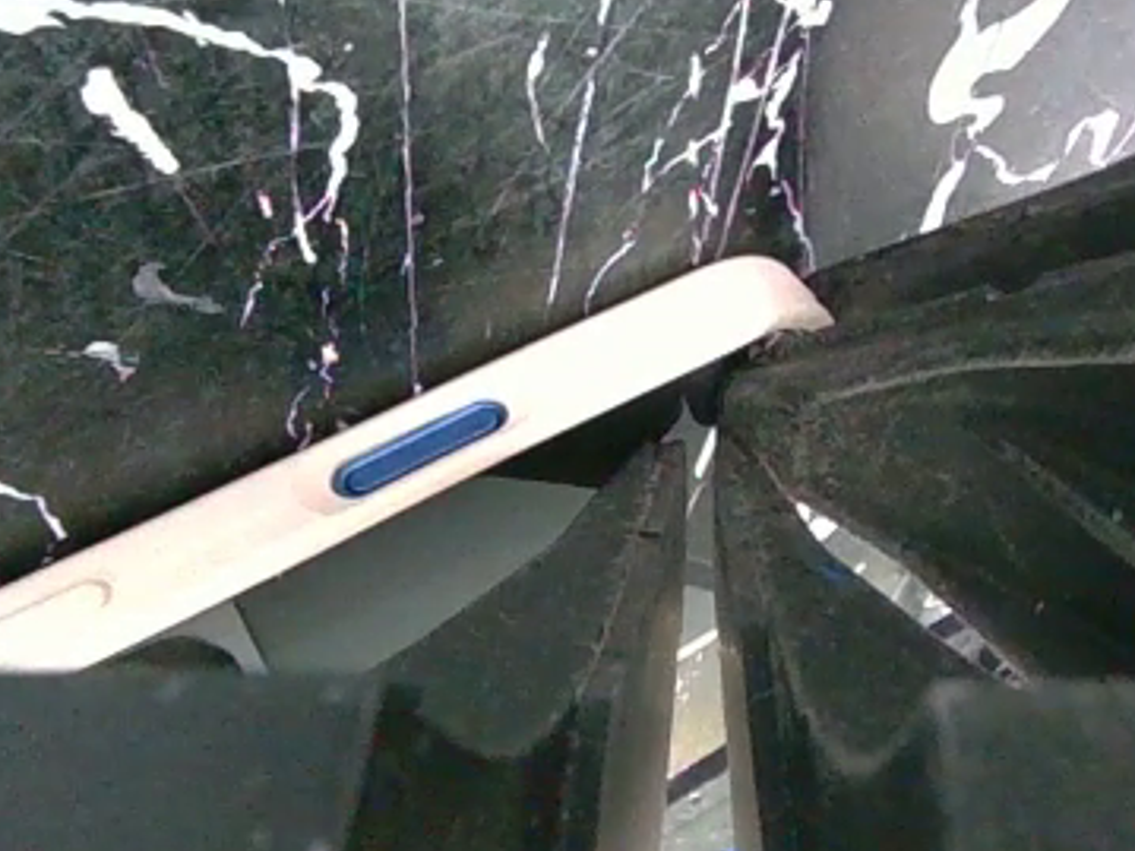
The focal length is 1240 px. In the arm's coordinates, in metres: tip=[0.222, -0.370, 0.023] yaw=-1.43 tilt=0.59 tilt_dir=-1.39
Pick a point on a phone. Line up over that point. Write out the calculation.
Phone: at (245, 533)
Spot straight below the gripper: (664, 434)
Error right in the image ≈ -0.048 m
Error up in the image ≈ 0.020 m (measured parallel to the ground, though from here the point appears below the landing spot)
Image right, in the arm's axes = (cos(yaw), sin(yaw)) = (cos(-1.43), sin(-1.43)) = (0.140, -0.990)
Image up, in the arm's axes = (-sin(yaw), cos(yaw)) = (0.990, 0.140)
Move = error right × image right + error up × image up = -0.048 × (0.140, -0.990) + 0.020 × (0.990, 0.140) = (0.013, 0.050) m
Goal = tip + move = (0.222, -0.370) + (0.013, 0.050) = (0.235, -0.320) m
Length of the move = √(0.013² + 0.050²) = 0.052 m
Lined up to begin with (within 0.02 m)? 0.052 ≥ 0.02, so no
